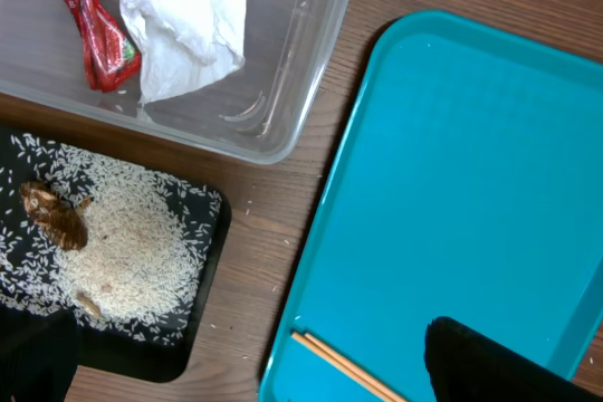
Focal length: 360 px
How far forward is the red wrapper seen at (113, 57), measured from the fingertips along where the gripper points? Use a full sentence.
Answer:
Moving straight along its axis, the tool tip reaches the level of the red wrapper seen at (113, 57) after 22.6cm.
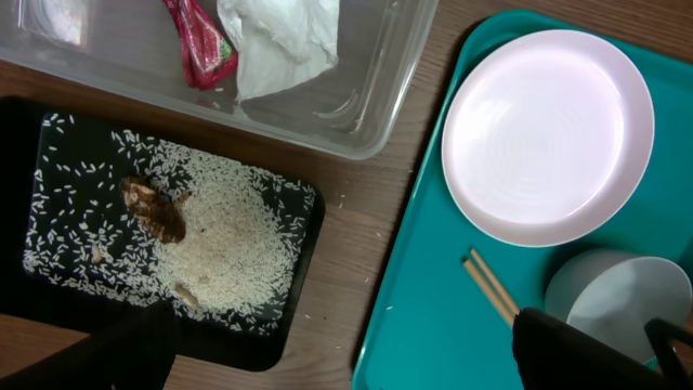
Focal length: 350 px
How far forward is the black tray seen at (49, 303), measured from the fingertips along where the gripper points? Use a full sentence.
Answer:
Moving straight along its axis, the tool tip reaches the level of the black tray seen at (49, 303) after 18.1cm.
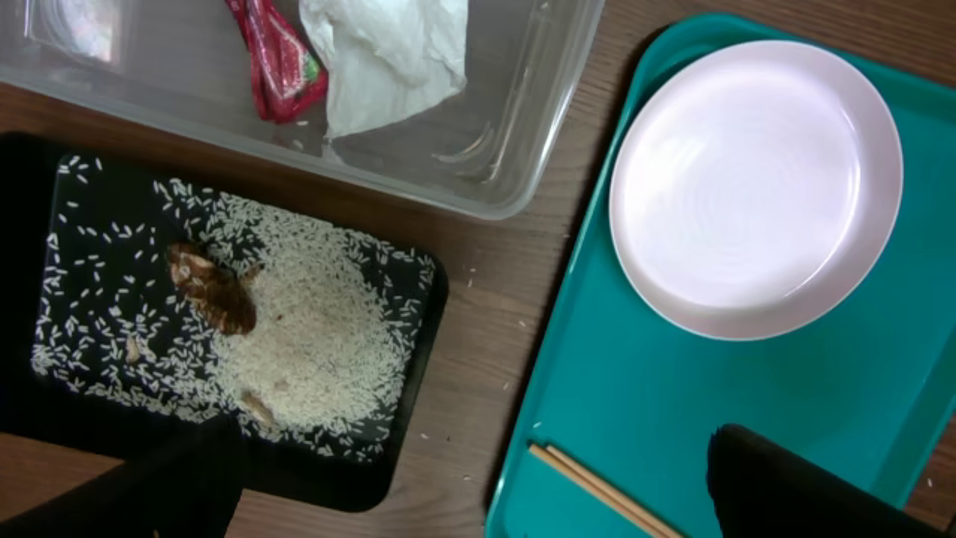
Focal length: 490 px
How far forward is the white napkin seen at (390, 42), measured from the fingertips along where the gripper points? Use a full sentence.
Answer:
Moving straight along its axis, the tool tip reaches the level of the white napkin seen at (390, 42) after 22.1cm.
